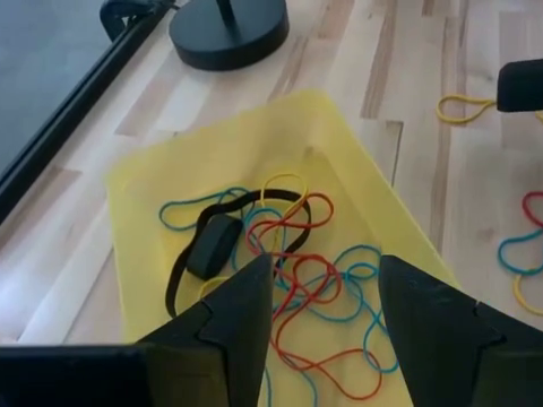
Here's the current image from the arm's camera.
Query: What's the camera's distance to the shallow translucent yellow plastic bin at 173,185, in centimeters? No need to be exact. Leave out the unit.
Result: 33
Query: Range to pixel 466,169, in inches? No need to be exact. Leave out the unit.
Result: 12
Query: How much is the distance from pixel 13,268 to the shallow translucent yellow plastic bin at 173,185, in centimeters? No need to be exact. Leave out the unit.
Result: 16
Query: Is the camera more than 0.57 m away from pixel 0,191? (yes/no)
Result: no
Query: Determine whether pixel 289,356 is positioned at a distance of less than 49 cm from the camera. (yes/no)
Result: yes
